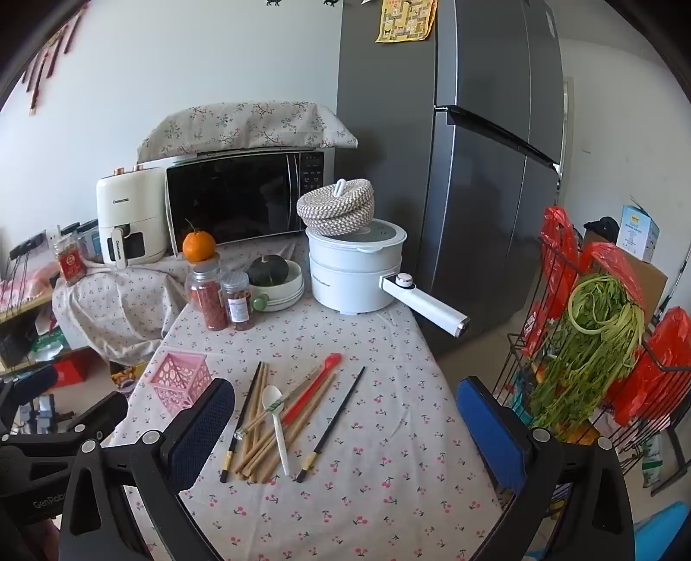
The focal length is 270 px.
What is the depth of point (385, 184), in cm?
75.3
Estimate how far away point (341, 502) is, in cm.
26.6
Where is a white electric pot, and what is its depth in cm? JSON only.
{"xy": [353, 269], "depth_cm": 55.2}
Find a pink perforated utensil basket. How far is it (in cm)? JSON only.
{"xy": [181, 378], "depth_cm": 37.1}
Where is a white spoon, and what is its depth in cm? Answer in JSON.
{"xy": [270, 394], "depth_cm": 40.4}
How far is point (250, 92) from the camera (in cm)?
71.2
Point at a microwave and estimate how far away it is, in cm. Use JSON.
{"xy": [236, 195], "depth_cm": 62.9}
